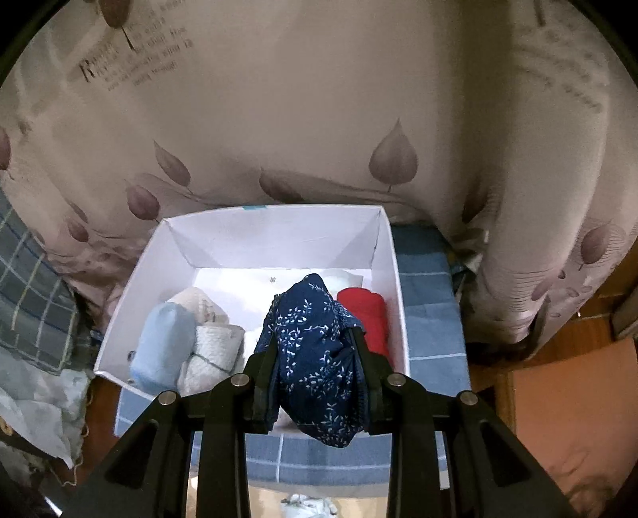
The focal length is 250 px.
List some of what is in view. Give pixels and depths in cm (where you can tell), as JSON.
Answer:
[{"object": "red roll", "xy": [364, 318]}, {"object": "open white box", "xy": [279, 234], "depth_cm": 29.8}, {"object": "pale rolls", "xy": [211, 350], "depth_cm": 20.9}, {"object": "navy floral underwear", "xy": [315, 359], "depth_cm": 9.1}, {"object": "blue checked cloth", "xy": [431, 318], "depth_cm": 28.6}, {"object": "light blue roll", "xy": [160, 346], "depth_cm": 17.7}]

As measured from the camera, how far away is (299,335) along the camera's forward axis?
101mm

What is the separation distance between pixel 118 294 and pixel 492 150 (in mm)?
878

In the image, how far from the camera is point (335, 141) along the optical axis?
21.5 cm

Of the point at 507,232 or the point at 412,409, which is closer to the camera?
the point at 412,409

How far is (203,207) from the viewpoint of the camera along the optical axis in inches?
14.19

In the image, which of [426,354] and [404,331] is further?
[426,354]

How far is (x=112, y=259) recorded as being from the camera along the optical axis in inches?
18.33

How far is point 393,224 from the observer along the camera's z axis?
37.1 centimetres

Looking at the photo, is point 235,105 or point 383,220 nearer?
point 235,105

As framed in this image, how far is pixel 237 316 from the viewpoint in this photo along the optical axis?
0.31m

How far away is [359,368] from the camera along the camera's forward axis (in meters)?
0.09

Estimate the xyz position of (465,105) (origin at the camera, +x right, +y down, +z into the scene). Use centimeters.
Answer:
(13.2, -14.6, 15.4)

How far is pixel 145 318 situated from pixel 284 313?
0.24 meters

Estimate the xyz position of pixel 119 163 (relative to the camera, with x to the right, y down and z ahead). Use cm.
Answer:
(-30.8, -16.3, 26.0)

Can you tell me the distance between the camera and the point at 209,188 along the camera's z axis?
0.31 meters

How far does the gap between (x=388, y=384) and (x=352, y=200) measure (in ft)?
0.82

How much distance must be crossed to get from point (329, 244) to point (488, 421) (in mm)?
267
